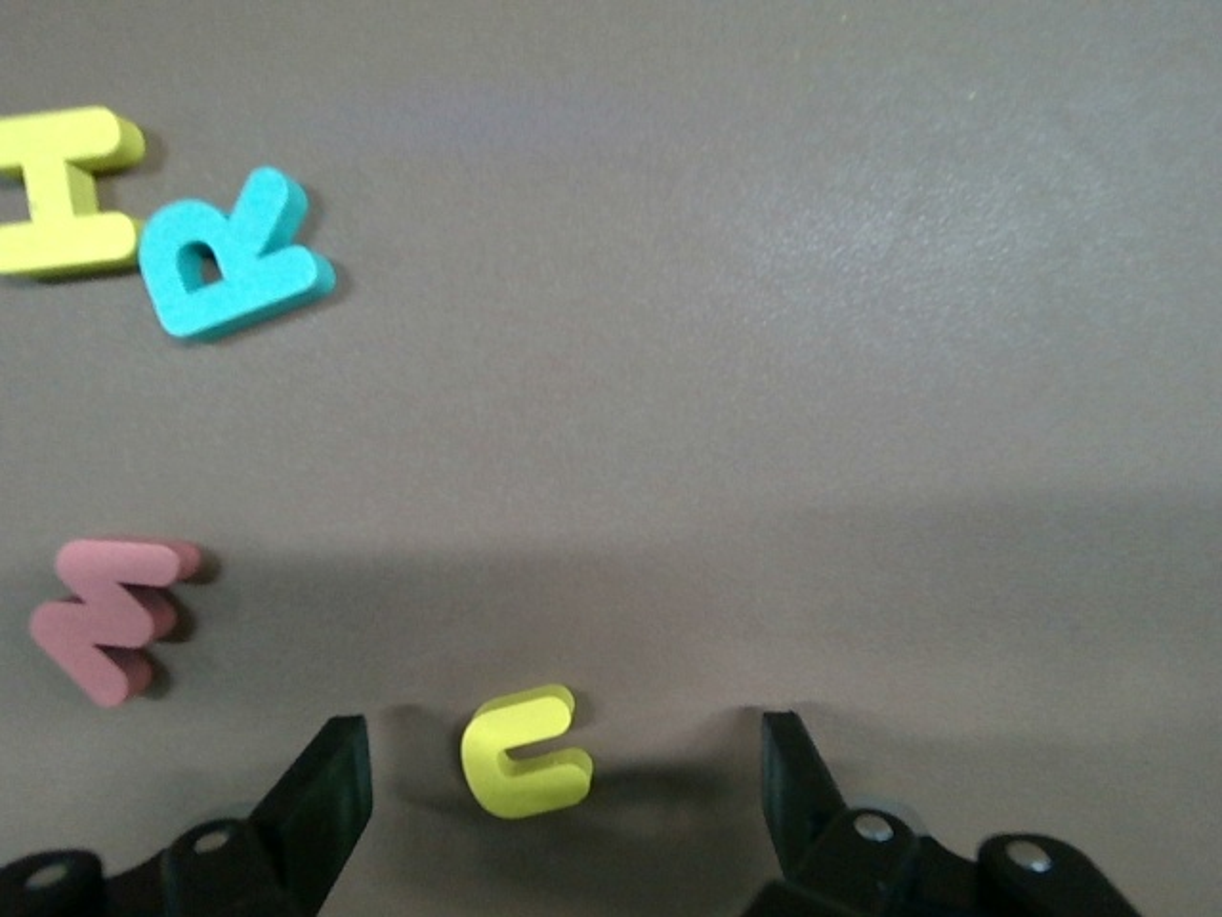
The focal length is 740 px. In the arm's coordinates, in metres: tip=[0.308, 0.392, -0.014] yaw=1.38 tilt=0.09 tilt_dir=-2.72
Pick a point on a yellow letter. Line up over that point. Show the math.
Yellow letter: pixel (52, 151)
Going straight down, the gripper lands at: (566, 730)
Offset right in the picture ≈ -0.099 m
Offset up in the picture ≈ 0.122 m
Picture right, in the arm's axes = (cos(yaw), sin(yaw)) = (cos(1.38), sin(1.38)) = (0.190, 0.982)
Picture up, in the arm's axes = (-sin(yaw), cos(yaw)) = (-0.982, 0.190)
Move = offset right × picture right + offset up × picture up = -0.099 × (0.190, 0.982) + 0.122 × (-0.982, 0.190) = (-0.139, -0.074) m
Target = tip + move = (0.308, 0.392) + (-0.139, -0.074) = (0.169, 0.318) m
Length of the move = √((-0.139)² + (-0.074)²) = 0.157 m
Lined up to begin with (within 0.02 m)? 0.157 ≥ 0.02, so no
